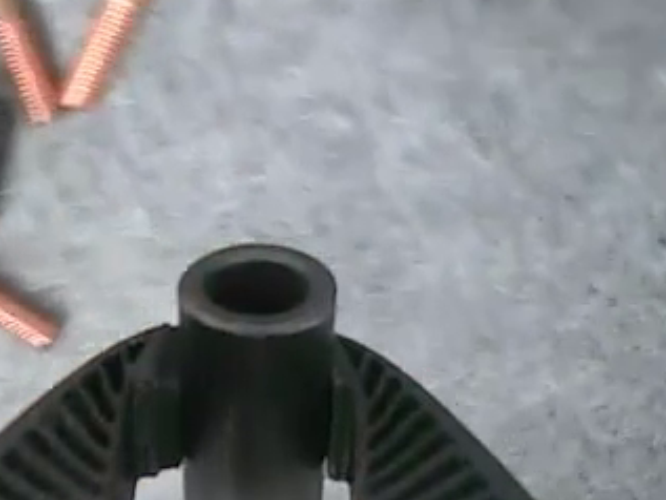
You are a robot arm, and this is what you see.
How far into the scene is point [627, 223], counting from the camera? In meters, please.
0.230 m

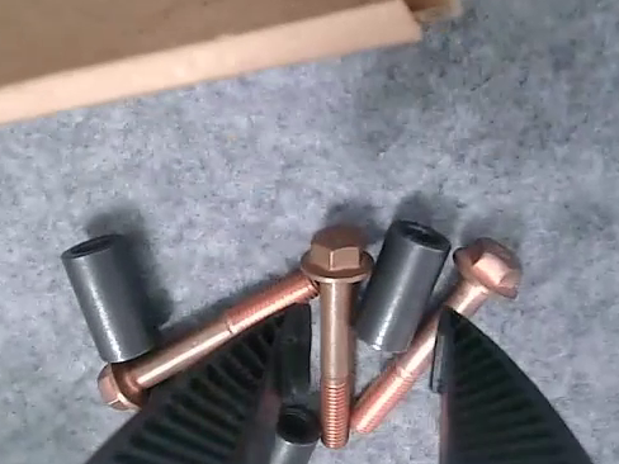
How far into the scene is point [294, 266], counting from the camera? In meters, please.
0.175 m

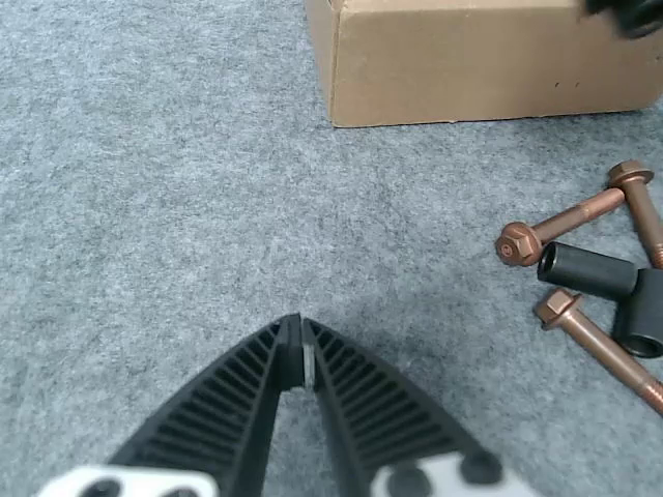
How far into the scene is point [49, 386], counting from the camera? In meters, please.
0.173 m

